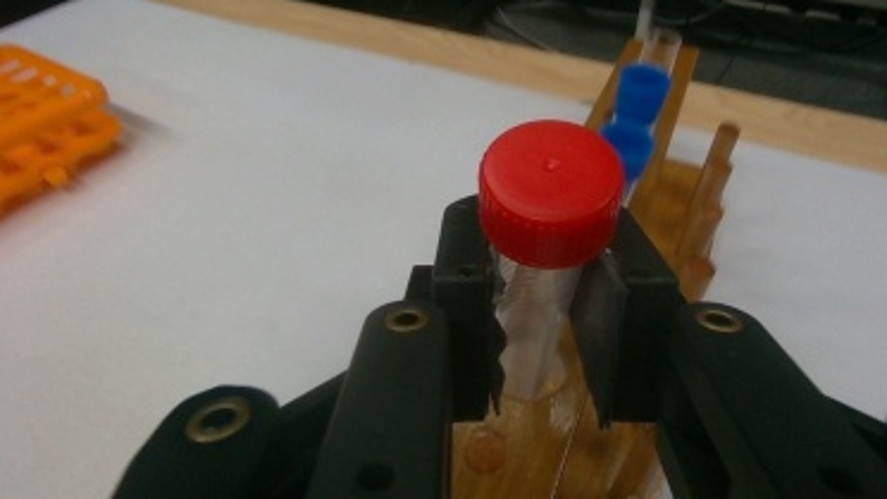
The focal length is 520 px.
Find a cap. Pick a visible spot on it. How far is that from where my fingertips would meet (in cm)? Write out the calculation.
Where the fingertips would meet: at (521, 251), depth ≈ 11.2 cm
Cap: at (549, 170), depth ≈ 7.9 cm
Forward = object depth − fingertip depth = 7.9 − 11.2 = -3.3 cm
Right of the fingertips ≈ 0.2 cm
Down from the fingertips ≈ -1.5 cm
Distance = √(forward² + right² + down²) = √((-3.3)² + 0.2² + (-1.5)²) = 3.6 cm
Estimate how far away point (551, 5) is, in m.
1.942
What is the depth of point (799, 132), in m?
0.378
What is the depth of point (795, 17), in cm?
181.2
